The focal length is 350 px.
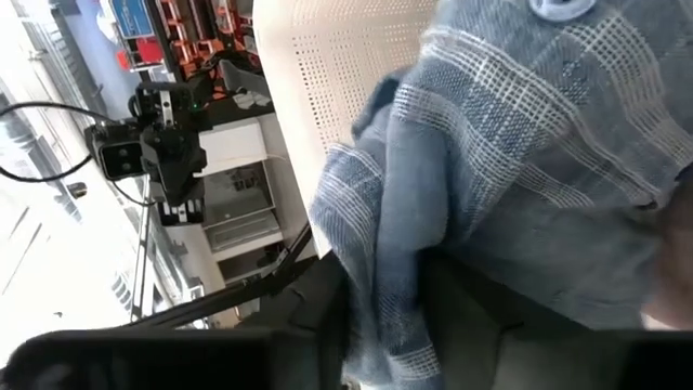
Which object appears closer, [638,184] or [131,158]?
[638,184]

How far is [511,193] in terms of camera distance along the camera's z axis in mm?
102

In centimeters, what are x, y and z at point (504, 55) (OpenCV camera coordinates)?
(3.7, -3.4, 8.3)

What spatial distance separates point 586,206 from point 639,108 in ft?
0.102

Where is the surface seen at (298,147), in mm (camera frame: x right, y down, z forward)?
(-40, -40, 283)

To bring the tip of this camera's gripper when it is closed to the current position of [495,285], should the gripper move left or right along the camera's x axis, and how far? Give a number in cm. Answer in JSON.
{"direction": "right", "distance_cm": 2.1}

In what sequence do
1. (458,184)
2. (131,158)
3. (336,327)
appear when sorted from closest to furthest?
(336,327) < (458,184) < (131,158)

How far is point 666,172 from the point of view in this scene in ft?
0.359

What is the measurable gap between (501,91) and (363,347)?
0.247 ft

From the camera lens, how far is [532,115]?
8.3 cm

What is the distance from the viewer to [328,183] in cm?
9.7

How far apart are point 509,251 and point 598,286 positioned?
0.132ft

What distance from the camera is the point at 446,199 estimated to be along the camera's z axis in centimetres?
9.6

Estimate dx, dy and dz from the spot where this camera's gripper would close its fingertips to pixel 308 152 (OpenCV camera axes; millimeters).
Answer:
(-42, -55, 172)

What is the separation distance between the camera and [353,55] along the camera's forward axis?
0.261m

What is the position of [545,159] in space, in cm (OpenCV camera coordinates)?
(5.5, -1.0, 9.7)

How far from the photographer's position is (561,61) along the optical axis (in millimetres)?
79

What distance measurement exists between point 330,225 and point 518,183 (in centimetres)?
5.5

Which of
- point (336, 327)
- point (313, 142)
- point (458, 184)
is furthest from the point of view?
point (313, 142)

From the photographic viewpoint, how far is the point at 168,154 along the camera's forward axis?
38.7cm

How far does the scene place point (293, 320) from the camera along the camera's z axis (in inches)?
2.38

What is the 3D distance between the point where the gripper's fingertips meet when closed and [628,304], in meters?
0.094

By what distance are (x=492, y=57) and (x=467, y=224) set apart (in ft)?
0.145

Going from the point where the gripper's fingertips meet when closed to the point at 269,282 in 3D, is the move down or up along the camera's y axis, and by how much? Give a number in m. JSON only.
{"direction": "down", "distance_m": 0.160}

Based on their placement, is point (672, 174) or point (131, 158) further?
point (131, 158)

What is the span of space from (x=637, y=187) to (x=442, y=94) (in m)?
0.073

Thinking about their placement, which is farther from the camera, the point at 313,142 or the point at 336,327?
the point at 313,142
